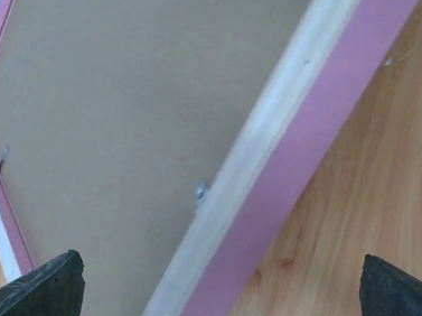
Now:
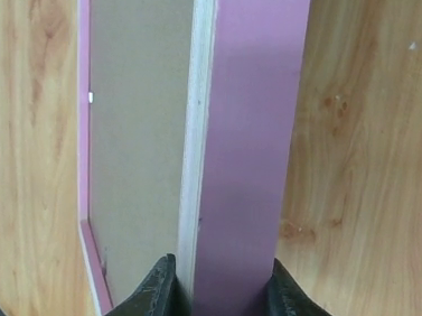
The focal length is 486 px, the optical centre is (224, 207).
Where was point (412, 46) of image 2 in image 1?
[388, 62]
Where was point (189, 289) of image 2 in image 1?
moved
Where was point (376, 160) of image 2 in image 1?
[338, 190]
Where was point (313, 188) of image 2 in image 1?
hidden
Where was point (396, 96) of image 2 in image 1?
[366, 118]
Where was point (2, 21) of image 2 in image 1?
out of view
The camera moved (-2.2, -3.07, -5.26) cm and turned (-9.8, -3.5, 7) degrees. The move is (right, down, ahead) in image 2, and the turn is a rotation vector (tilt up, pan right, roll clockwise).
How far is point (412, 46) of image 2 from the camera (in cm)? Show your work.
In image 1: (388, 62)
Lens distortion: small
With the camera's turn undone = (388, 62) rotated by (9.8, 3.5, -7) degrees = (409, -62)
Disparity in y = -62 - 46 = -108 px
Pixels from centre = -62 - 207 = -269 px
Depth = (focal length * move down - pixels from centre * move ahead) / disparity = (486 * (-3.07) - (-269) * (-5.26)) / (-108) = (-1492.02 - 1414.94) / (-108) = -2906.96 / (-108) = 26.9 cm
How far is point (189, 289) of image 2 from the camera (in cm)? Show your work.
In image 1: it moved, so can't triangulate
Depth: about 11.3 cm
